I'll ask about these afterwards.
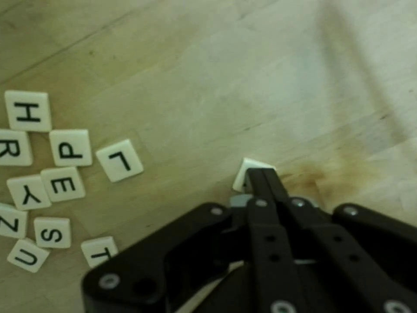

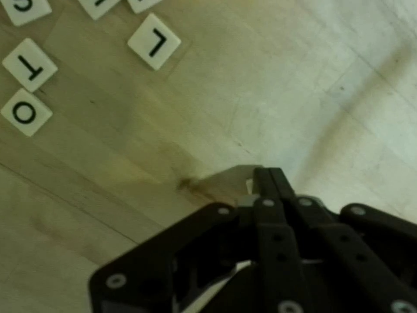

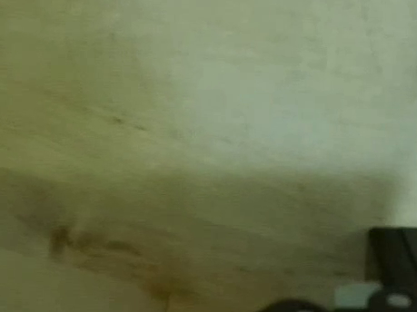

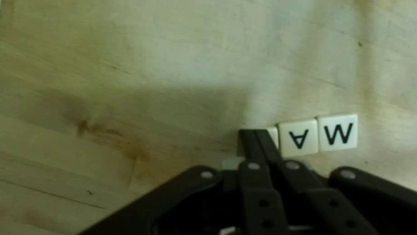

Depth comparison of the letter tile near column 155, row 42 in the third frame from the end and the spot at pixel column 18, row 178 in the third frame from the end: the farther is the spot at pixel column 18, row 178 in the third frame from the end.
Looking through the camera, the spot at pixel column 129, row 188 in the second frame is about 182 millimeters away.
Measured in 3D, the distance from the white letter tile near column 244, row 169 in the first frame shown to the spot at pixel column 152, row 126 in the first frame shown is 55 millimeters.
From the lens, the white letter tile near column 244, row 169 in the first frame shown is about 174 millimeters away.
